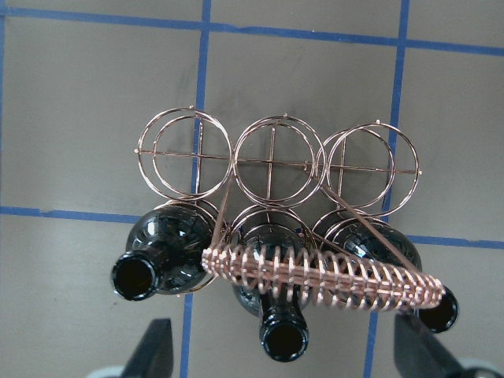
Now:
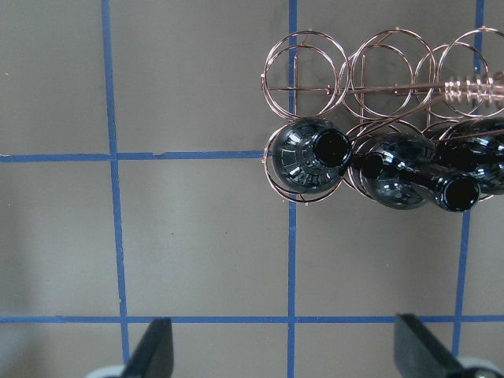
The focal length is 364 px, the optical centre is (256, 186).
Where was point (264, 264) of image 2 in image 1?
hidden
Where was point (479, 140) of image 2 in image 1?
[358, 249]
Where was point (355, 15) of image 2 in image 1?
[267, 85]
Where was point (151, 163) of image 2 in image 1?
[37, 221]
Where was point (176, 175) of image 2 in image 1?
[64, 236]
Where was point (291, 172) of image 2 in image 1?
hidden
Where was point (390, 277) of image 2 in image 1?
[292, 364]
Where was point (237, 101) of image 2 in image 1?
[136, 162]
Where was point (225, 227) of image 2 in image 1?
[114, 298]
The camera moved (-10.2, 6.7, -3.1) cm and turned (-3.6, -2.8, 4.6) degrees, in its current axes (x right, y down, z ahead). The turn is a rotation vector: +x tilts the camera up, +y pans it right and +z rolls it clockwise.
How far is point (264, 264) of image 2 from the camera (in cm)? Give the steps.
Same point in image 1: hidden, so can't triangulate
Depth by eye ≈ 51.5 cm
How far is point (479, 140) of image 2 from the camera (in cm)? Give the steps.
Same point in image 1: (358, 249)
Lens distortion: small
Corrected for the turn = (358, 249) rotated by (3.6, 2.8, -4.6) degrees = (380, 217)
Disparity in x = 380 − 479 = -99 px
Pixels from centre = 380 − 256 = 124 px
Depth = (focal length × move right − pixels from centre × move ahead) ÷ disparity = (364 × (-10.2) − 124 × (-3.1)) ÷ (-99) = (-3712.8 − (-384.4)) ÷ (-99) = -3328.4 ÷ (-99) = 33.6 cm
